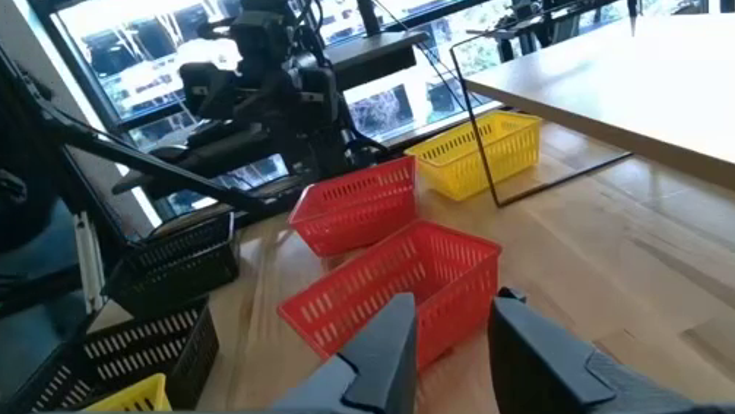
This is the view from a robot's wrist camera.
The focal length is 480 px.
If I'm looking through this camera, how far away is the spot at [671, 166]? Estimated at 21 cm.
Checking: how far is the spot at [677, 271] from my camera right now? That's 34 cm.
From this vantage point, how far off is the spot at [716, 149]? 19 cm, roughly.
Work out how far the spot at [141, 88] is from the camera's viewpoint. Roughly 255 cm.
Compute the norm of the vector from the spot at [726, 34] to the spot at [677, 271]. Estimated: 18 cm.
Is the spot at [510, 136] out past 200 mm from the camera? Yes
